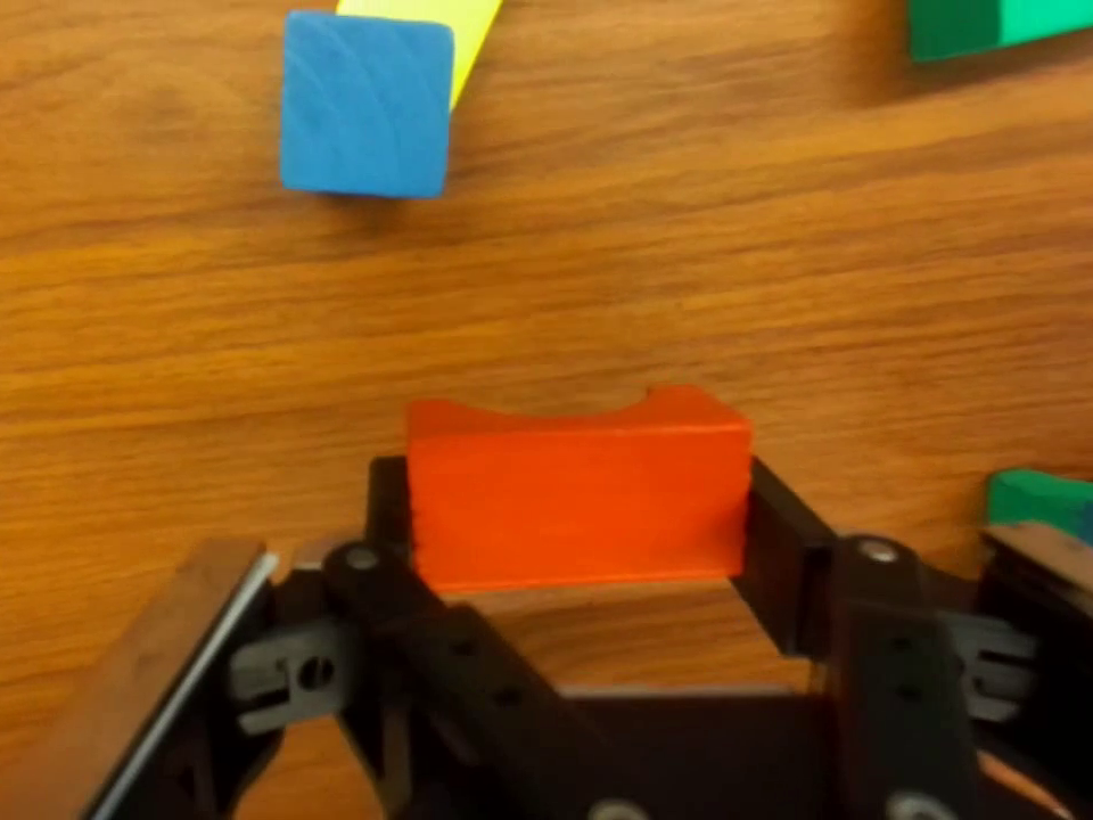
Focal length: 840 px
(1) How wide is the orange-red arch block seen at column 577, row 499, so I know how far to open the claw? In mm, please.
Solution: That'd be about 30 millimeters.
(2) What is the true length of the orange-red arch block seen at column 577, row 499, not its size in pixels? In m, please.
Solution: 0.059 meters, roughly.
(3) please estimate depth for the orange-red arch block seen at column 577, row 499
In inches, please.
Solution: The camera is 5.7 inches from the orange-red arch block seen at column 577, row 499.
